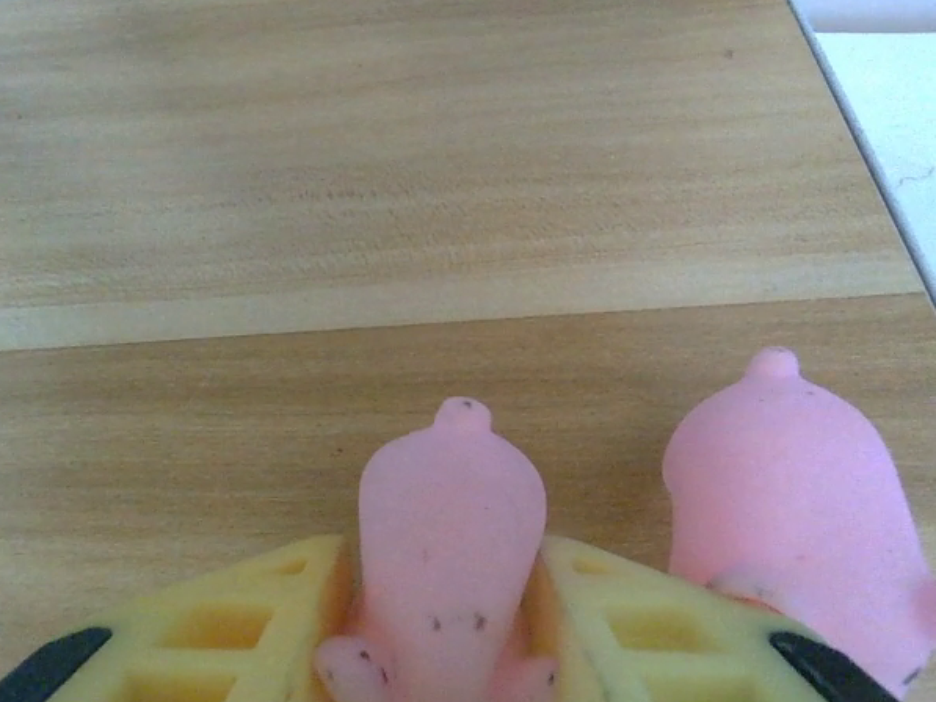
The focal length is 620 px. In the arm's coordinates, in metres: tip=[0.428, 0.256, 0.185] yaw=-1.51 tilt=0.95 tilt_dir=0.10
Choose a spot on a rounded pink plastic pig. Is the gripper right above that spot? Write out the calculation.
Rounded pink plastic pig: pixel (790, 519)
Going straight down, the gripper lands at: (440, 566)
Offset right in the image ~ 0.043 m
Offset up in the image ~ 0.002 m
Image right, in the arm's axes = (cos(yaw), sin(yaw)) = (cos(-1.51), sin(-1.51)) = (0.061, -0.998)
Image up, in the arm's axes = (-sin(yaw), cos(yaw)) = (0.998, 0.061)
Move = offset right * image right + offset up * image up = 0.043 * (0.061, -0.998) + 0.002 * (0.998, 0.061) = (0.005, -0.043) m
Goal = tip + move = (0.428, 0.256) + (0.005, -0.043) = (0.433, 0.213) m
Distance to move = sqrt(0.005**2 + (-0.043)**2) = 0.043 m
Lined up (within 0.02 m)? 0.043 >= 0.02, so no
